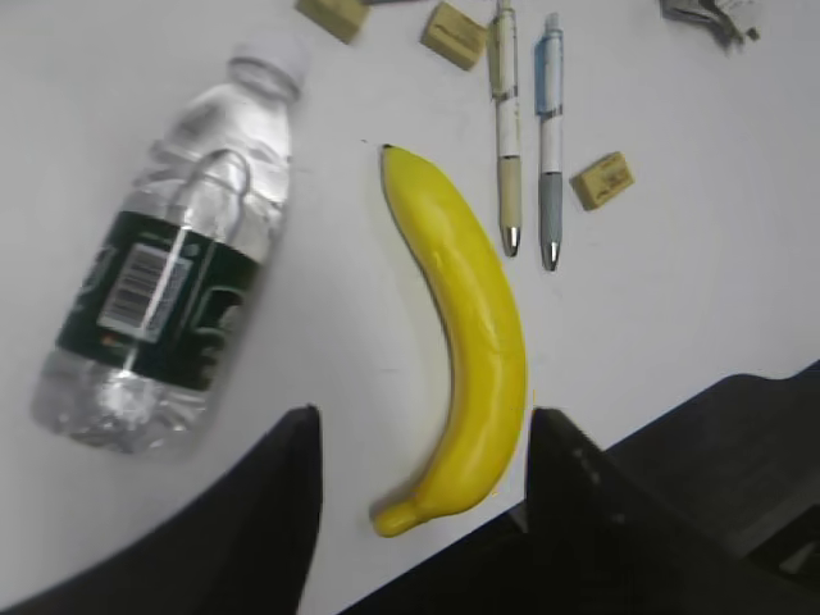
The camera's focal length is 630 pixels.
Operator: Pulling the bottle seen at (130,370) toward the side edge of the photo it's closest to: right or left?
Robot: Left.
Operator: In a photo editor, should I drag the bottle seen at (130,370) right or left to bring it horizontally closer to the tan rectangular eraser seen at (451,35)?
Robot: Right.
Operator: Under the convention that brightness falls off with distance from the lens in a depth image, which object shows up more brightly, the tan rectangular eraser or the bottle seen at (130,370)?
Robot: The bottle.
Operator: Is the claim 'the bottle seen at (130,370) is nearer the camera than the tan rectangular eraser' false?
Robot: No.
